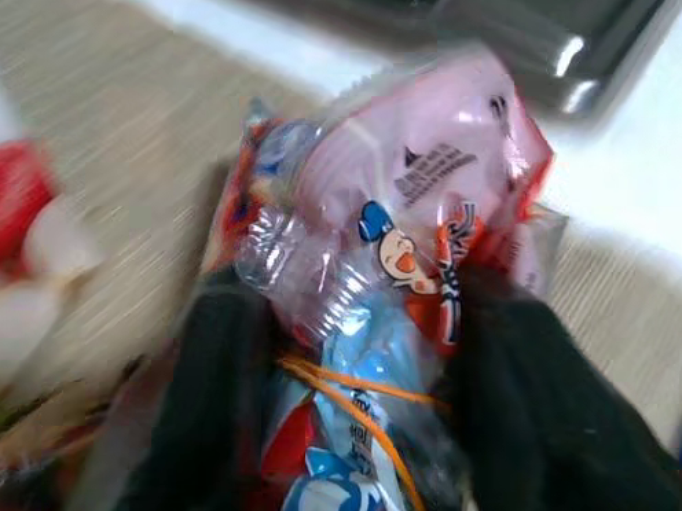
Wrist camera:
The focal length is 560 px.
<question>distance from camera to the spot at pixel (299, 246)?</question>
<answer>approx. 80 millimeters</answer>
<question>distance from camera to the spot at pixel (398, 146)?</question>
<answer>approx. 83 millimeters</answer>
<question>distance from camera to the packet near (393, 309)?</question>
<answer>approx. 80 millimeters</answer>
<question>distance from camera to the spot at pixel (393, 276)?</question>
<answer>approx. 81 millimeters</answer>
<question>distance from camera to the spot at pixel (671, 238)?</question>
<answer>approx. 173 millimeters</answer>
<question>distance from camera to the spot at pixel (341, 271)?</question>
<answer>approx. 79 millimeters</answer>
